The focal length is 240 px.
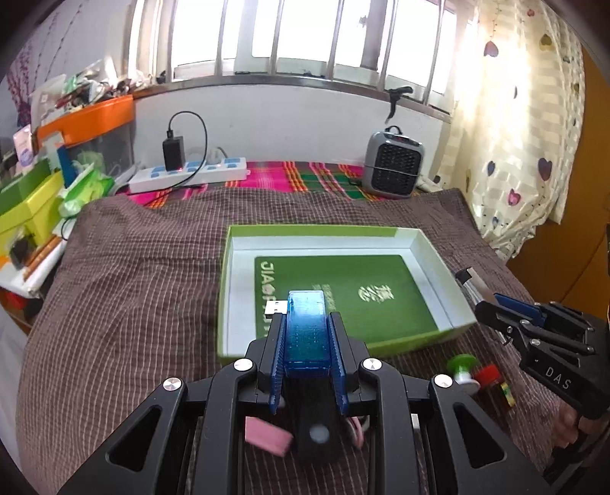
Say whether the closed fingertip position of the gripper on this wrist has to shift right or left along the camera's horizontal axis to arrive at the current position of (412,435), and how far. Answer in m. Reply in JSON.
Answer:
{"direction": "right", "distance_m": 0.029}

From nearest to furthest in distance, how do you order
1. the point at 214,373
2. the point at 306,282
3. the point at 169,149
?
the point at 214,373 < the point at 306,282 < the point at 169,149

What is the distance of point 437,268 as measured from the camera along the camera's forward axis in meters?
0.25

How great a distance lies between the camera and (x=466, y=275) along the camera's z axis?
166mm

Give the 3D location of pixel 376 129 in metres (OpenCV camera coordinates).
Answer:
(0.191, -0.343, 0.533)

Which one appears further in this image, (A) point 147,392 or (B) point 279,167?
(B) point 279,167

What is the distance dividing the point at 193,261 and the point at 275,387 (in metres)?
0.21

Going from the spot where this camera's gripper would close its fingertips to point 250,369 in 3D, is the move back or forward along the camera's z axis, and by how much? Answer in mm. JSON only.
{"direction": "back", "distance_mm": 56}

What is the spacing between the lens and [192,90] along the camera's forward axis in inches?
16.86

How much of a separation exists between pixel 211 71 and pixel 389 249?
60.6cm

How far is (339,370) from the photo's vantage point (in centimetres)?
7.6

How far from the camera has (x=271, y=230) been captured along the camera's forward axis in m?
0.25

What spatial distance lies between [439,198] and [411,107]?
0.912ft

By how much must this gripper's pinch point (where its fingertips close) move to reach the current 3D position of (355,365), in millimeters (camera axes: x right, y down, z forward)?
(19, 4, -54)

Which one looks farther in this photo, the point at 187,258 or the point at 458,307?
the point at 187,258

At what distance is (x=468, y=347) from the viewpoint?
202mm

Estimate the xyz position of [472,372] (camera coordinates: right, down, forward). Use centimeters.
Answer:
(17.7, 12.0, 17.8)

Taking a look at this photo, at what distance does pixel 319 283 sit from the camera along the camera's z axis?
0.24 m

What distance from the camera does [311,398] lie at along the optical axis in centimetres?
14.4

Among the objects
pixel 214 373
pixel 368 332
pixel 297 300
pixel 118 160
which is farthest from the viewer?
pixel 118 160

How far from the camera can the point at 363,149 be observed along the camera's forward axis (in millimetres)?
568

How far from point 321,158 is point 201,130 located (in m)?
0.33

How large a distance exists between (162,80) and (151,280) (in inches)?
22.48

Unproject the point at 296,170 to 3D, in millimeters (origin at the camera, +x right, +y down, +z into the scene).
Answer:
(-17, -202, 509)

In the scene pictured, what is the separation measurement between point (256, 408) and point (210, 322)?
147 millimetres

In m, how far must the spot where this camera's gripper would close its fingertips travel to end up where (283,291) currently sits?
0.10
